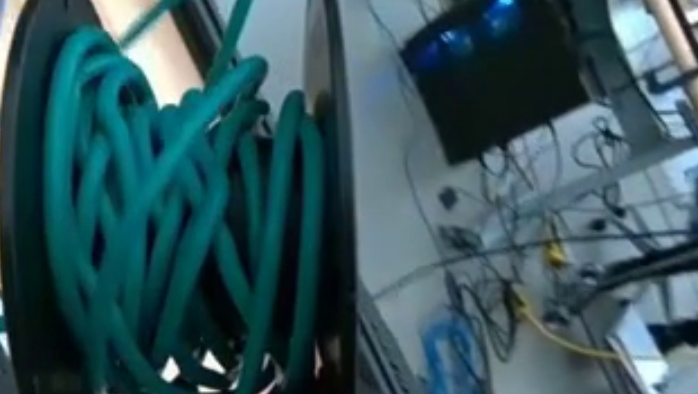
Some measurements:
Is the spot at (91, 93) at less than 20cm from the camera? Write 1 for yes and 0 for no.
1
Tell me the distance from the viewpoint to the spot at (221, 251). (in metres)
Roughly 0.097m.
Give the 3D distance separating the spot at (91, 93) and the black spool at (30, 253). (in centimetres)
I'd say 2.5cm.
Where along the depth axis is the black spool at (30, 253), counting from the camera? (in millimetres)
Close to 88mm.
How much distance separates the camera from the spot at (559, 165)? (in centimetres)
280.5cm, roughly.
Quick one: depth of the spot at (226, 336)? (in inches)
Around 4.0in.
